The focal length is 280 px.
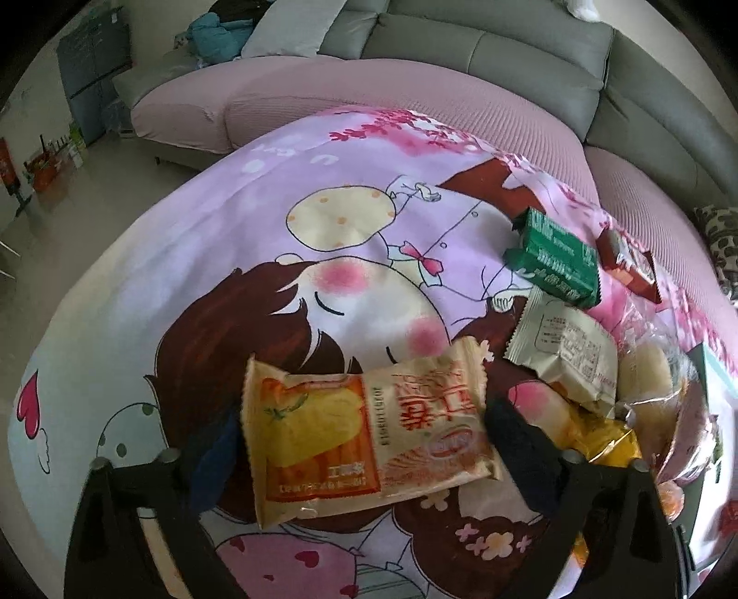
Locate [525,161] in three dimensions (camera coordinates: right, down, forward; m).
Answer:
(0.188, -0.186, 0.263)

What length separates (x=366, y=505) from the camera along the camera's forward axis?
80 mm

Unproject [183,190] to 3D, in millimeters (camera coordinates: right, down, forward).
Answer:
(-151, -104, 180)

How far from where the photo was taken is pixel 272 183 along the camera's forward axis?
18.4 centimetres

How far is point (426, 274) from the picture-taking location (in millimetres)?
151

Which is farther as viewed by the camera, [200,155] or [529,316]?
[200,155]

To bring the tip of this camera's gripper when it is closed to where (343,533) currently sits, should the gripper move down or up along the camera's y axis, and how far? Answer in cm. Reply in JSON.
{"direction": "down", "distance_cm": 5.5}

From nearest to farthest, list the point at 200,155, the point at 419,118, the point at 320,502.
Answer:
the point at 320,502 → the point at 419,118 → the point at 200,155

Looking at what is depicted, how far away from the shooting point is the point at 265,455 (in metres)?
0.084

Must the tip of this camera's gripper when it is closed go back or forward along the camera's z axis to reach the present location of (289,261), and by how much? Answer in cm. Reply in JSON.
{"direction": "forward", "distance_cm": 1.9}

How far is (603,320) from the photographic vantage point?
0.158 m

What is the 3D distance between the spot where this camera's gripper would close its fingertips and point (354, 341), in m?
0.025

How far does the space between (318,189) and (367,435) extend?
161 mm

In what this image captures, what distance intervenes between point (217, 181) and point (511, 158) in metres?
0.298

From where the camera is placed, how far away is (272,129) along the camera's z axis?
17.44 inches

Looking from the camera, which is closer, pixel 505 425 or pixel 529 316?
pixel 505 425

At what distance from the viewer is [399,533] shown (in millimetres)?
95

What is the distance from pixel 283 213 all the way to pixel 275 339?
0.285 feet

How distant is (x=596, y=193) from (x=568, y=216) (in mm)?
272

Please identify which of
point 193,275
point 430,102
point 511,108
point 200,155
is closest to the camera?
point 193,275

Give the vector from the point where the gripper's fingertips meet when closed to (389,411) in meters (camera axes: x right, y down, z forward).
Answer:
(0.008, -0.002, -0.036)

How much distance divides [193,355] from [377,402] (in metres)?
0.092

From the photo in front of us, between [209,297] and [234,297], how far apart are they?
15 mm

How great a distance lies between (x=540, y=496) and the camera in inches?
2.29

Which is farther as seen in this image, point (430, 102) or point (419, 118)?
point (430, 102)

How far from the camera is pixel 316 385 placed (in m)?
0.099

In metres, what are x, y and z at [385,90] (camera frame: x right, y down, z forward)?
(0.032, -0.408, 0.387)
